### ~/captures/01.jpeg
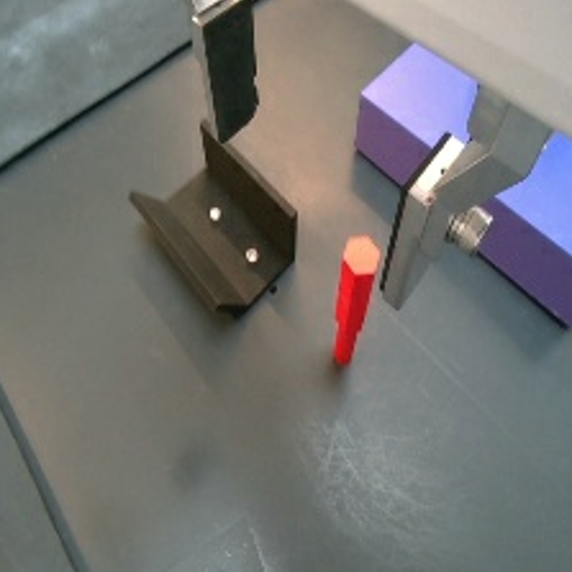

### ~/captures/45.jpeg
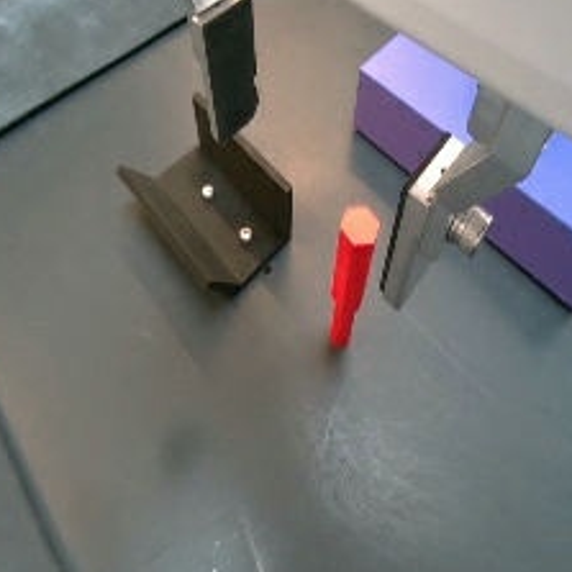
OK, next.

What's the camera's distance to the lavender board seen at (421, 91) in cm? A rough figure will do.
34 cm

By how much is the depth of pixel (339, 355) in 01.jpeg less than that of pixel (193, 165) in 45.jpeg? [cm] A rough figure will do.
6 cm

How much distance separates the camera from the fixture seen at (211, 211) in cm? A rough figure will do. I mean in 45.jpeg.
35 cm

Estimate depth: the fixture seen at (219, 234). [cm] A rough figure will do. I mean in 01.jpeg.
36 cm

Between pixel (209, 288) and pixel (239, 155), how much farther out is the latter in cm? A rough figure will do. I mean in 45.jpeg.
4 cm

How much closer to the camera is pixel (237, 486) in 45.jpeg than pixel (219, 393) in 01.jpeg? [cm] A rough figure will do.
5 cm

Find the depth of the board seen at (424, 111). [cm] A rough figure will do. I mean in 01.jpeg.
36 cm

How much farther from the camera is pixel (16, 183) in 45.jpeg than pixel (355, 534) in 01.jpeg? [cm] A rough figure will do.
10 cm

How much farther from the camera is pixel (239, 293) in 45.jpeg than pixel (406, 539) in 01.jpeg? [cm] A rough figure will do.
6 cm

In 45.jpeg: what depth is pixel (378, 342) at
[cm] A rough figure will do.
30 cm

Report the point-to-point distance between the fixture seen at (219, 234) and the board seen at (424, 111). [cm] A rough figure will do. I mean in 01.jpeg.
20 cm

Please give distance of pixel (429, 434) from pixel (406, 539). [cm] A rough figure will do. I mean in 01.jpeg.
6 cm

